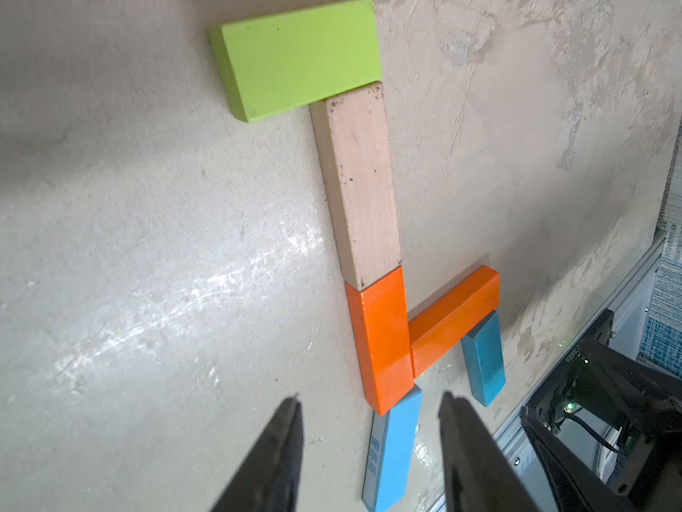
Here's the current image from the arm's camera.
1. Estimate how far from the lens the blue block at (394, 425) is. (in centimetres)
23.6 cm
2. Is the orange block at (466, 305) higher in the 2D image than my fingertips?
yes
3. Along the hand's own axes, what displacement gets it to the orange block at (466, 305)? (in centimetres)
right: 5.6 cm / down: 8.1 cm / forward: 13.4 cm
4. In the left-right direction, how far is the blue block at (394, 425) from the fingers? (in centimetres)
right: 0.8 cm
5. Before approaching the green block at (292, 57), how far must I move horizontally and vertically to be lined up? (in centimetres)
left: 3.0 cm / up: 7.1 cm
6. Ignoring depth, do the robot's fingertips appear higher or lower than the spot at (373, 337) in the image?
lower
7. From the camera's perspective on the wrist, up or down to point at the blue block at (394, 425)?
down
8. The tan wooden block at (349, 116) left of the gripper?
yes
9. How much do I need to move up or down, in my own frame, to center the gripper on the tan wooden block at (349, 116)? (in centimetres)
up: 4.9 cm
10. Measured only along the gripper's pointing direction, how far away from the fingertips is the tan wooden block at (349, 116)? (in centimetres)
8.6 cm
